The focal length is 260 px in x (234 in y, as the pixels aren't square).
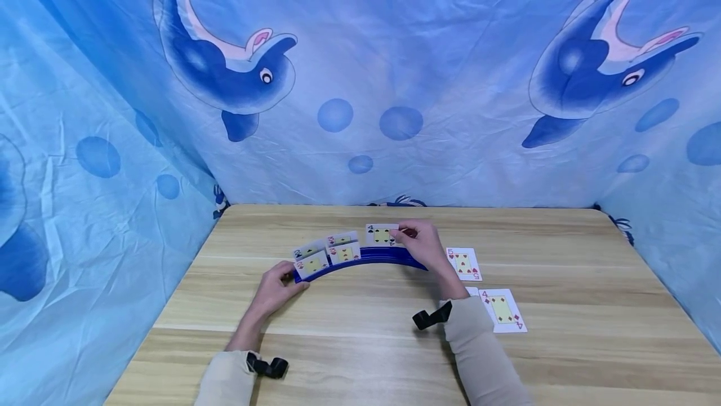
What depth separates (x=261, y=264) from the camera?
583mm

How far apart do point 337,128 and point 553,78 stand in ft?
1.304

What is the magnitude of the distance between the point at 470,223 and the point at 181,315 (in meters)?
0.662

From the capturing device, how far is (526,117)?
505 millimetres

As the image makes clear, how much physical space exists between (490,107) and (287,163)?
1.482 ft

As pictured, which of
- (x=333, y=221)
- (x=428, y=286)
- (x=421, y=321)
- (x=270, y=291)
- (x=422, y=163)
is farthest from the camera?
(x=333, y=221)

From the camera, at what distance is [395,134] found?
21.81 inches

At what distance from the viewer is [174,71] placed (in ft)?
1.529

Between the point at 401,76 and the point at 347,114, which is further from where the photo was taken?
the point at 347,114

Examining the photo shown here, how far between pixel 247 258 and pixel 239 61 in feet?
1.436

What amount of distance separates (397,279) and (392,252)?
6.4 cm

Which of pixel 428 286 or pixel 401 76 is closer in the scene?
pixel 401 76

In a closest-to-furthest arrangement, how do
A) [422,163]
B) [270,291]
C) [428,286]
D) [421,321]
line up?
[421,321] < [270,291] < [428,286] < [422,163]

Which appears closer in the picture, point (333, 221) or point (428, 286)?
point (428, 286)

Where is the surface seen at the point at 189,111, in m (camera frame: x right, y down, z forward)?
(-0.359, -0.205, 0.531)

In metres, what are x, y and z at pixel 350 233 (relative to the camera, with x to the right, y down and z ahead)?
(-0.032, 0.069, 0.526)

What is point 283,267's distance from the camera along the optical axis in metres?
0.530

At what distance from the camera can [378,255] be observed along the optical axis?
0.569 m

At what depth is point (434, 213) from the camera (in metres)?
0.685

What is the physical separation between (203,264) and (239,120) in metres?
0.363

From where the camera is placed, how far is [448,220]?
2.157 feet

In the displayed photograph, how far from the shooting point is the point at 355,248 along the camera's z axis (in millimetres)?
543

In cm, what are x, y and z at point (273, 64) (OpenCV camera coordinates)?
(-16.1, -26.5, 45.1)
